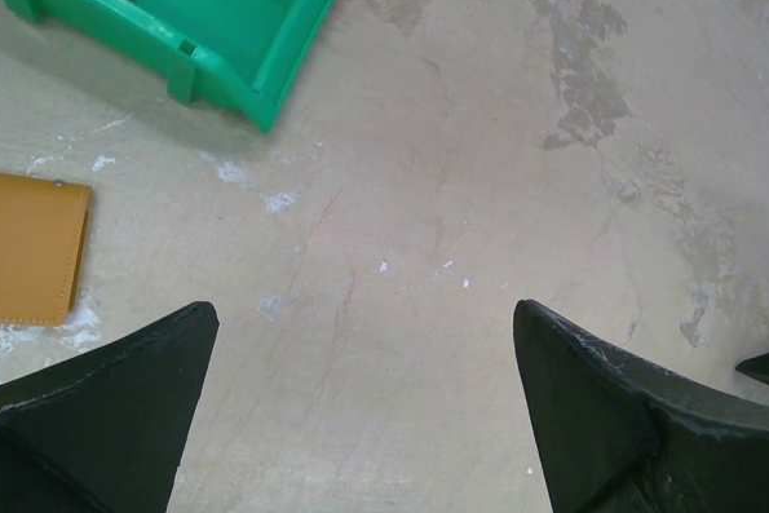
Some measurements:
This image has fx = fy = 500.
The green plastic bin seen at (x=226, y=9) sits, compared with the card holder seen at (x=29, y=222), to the right in the photo.
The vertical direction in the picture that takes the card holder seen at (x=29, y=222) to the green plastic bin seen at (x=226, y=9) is up.
